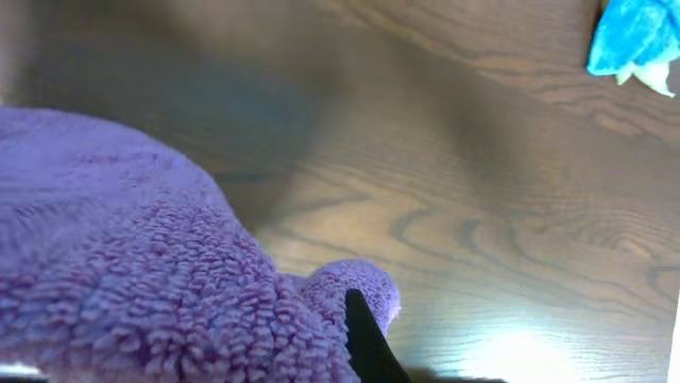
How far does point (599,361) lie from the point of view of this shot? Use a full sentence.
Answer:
The depth of point (599,361) is 51.9 centimeters.
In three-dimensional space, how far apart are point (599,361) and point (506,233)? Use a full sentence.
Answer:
The estimated distance from point (506,233) to point (599,361) is 27.9 centimeters.
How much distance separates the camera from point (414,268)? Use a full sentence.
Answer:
Point (414,268) appears at a camera distance of 40.3 centimeters.
